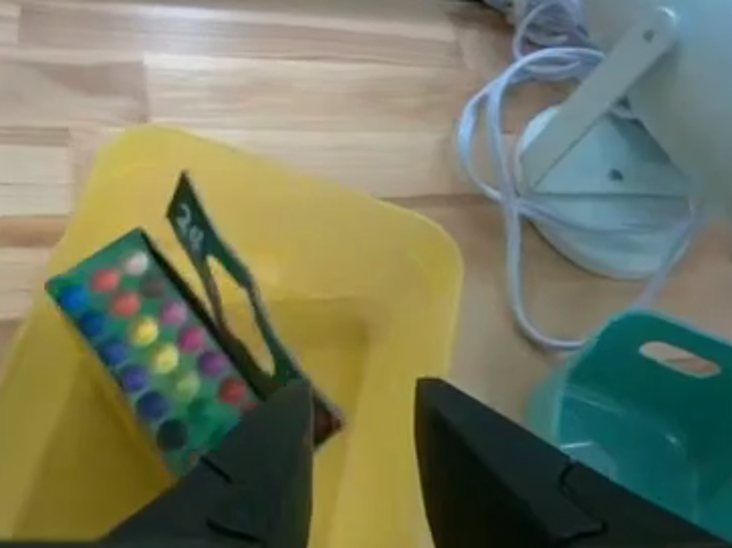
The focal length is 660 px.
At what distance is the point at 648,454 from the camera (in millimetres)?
298

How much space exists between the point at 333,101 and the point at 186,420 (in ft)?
0.680

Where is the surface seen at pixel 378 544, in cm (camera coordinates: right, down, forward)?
(0.4, 9.5, 22.8)

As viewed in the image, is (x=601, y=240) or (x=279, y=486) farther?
(x=601, y=240)

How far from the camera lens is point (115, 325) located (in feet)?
0.560

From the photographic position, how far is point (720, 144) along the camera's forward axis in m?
0.235

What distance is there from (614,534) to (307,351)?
8.35 inches

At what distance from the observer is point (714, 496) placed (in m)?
0.288

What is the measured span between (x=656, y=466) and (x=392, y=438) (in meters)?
0.130

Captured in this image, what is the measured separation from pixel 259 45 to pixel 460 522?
0.292 metres

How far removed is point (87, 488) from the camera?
216 mm

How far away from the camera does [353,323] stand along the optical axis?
0.279 metres

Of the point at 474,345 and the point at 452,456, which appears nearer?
the point at 452,456

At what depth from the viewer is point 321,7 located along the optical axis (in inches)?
13.84

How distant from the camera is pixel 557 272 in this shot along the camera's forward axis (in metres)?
0.329

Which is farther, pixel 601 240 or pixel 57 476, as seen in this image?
pixel 601 240

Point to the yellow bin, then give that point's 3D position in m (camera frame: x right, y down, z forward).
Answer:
(378, 283), at (0.004, 0.004, 0.270)

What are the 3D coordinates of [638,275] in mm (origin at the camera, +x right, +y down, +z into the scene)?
(136, 1, 340)
